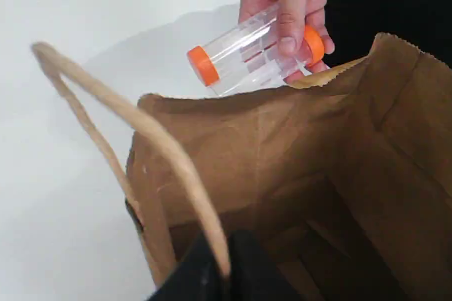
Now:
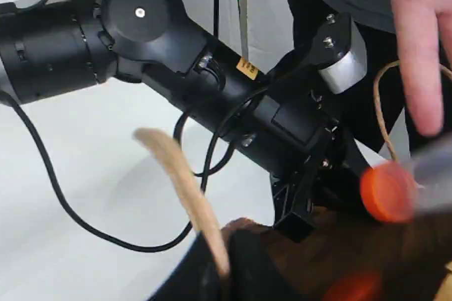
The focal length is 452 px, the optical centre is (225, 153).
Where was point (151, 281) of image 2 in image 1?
[70, 177]
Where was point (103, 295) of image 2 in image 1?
[9, 186]
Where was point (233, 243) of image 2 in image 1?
on the gripper
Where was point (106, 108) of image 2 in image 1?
out of view
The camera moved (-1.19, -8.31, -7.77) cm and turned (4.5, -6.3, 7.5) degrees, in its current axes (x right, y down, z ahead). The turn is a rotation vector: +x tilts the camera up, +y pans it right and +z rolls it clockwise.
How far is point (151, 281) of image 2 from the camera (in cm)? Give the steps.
Same point in image 1: (70, 177)
Lens distortion: small
Corrected for the turn = (70, 177) rotated by (-4.5, 6.3, -7.5) degrees = (129, 228)
Parallax in y = 228 - 281 = -53 px
Pixels from centre = 228 - 153 = 75 px
Depth = (focal length * move down - pixels from centre * move ahead) / parallax = (452 * (-8.31) - 75 * (-7.77)) / (-53) = (-3756.12 - (-582.75)) / (-53) = -3173.37 / (-53) = 59.9 cm
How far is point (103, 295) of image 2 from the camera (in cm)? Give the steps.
Same point in image 1: (9, 186)
Lens distortion: small
Corrected for the turn = (9, 186) rotated by (-4.5, 6.3, -7.5) degrees = (73, 244)
Parallax in y = 244 - 295 = -51 px
Pixels from centre = 244 - 153 = 91 px
Depth = (focal length * move down - pixels from centre * move ahead) / parallax = (452 * (-8.31) - 91 * (-7.77)) / (-51) = (-3756.12 - (-707.07)) / (-51) = -3049.05 / (-51) = 59.8 cm
